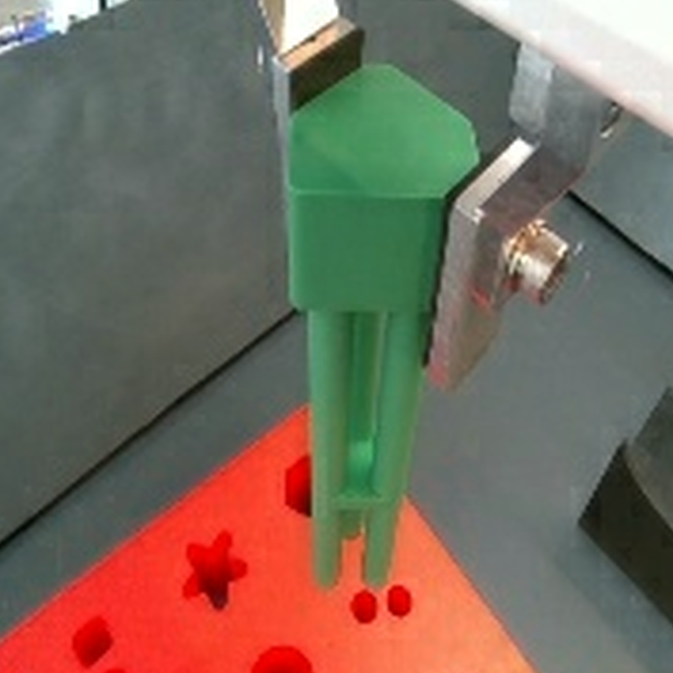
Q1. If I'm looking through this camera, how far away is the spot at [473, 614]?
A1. ~32.5 cm

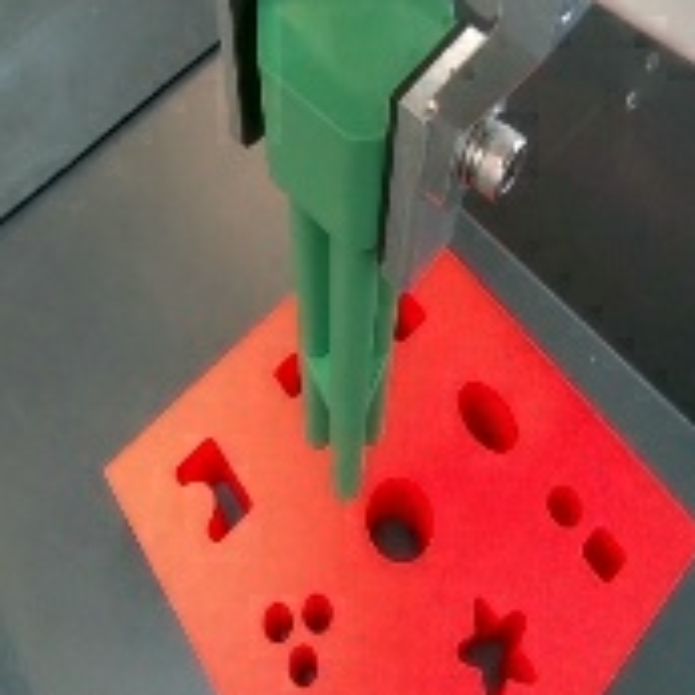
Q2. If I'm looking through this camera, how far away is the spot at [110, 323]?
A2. ~43.5 cm

